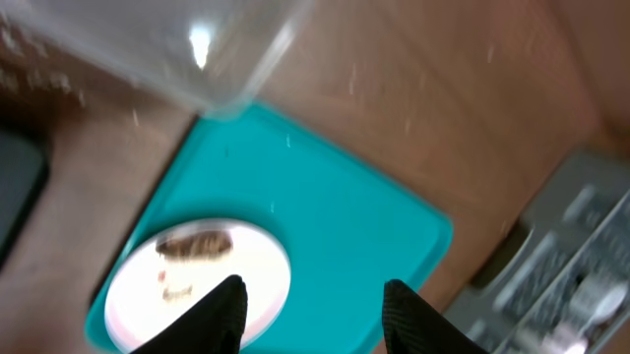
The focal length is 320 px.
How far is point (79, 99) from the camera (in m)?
0.24
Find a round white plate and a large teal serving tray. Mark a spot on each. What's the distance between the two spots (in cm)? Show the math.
Round white plate: at (141, 314), depth ≈ 33.2 cm
Large teal serving tray: at (257, 172), depth ≈ 32.2 cm
Offset in the image plane ≈ 19.3 cm
Depth offset = 33.2 - 32.2 = 1.0 cm
Total distance = √(offset in the image plane² + depth offset²) = √(19.3² + 1.0²) = 19.3 cm
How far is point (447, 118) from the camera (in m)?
0.40
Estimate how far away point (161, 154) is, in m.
0.28
